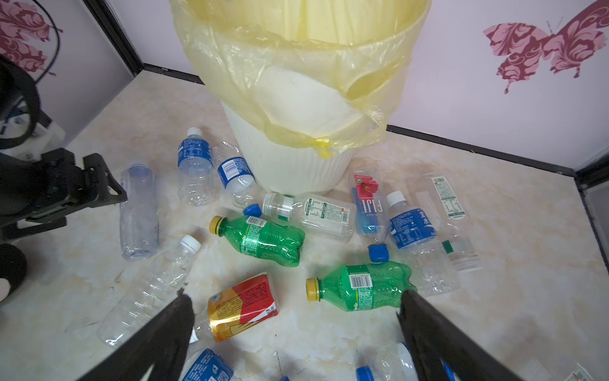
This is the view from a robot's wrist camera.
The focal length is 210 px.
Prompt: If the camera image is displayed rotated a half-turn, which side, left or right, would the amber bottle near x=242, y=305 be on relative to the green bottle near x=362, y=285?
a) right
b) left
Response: a)

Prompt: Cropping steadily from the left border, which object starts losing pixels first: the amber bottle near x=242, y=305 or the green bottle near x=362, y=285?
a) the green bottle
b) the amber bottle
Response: b)

